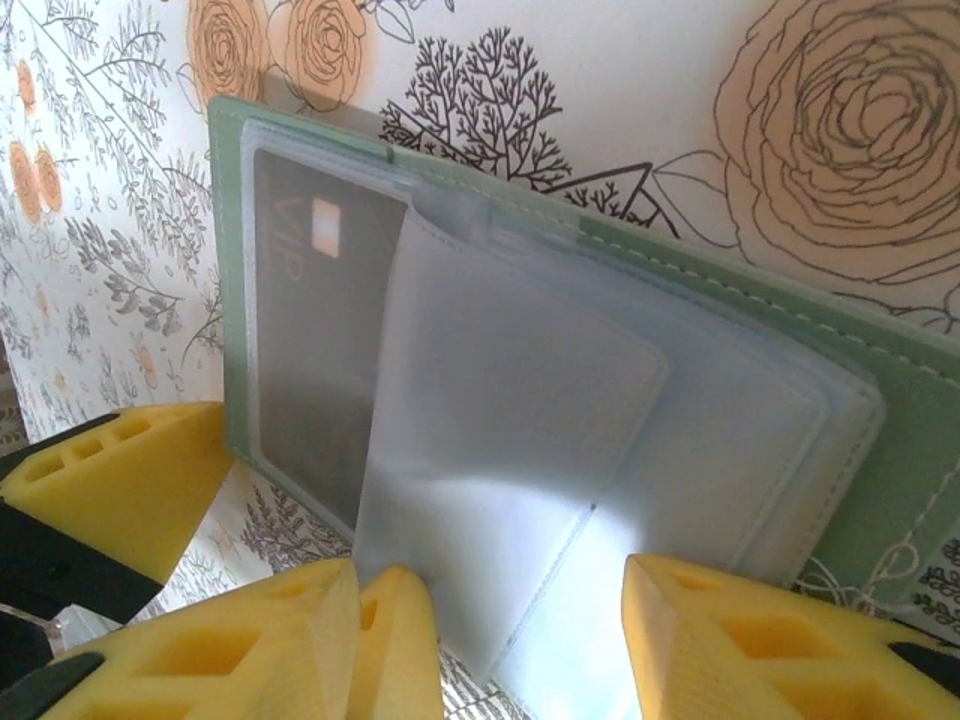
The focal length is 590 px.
(1) If a printed copy of the photo were rotated by 180 degrees twice, where would the holder at (x=900, y=435) be, left or right?
Solution: Right
(2) If you faced the camera, which of your ears, left or right, would be farther from the holder at (x=900, y=435)?
Solution: Right
